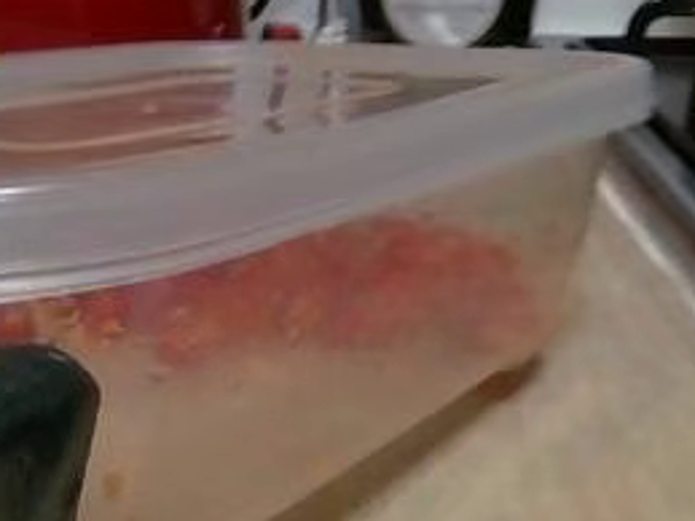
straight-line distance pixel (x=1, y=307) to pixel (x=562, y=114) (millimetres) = 106
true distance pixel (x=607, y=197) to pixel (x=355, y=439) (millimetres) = 196
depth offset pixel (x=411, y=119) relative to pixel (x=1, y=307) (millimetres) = 40
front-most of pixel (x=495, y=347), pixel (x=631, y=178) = pixel (x=495, y=347)
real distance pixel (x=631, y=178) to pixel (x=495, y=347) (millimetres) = 177
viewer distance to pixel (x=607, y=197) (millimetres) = 351
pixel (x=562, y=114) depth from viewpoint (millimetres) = 185
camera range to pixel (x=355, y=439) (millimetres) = 180
